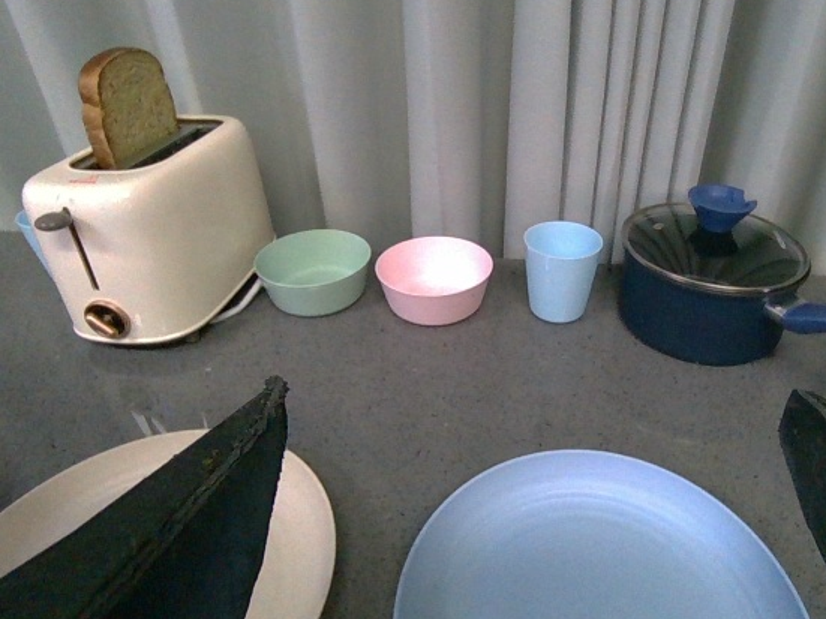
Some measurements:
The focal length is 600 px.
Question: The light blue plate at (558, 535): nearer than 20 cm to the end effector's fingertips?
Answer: No

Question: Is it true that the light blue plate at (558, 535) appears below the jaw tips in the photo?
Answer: Yes

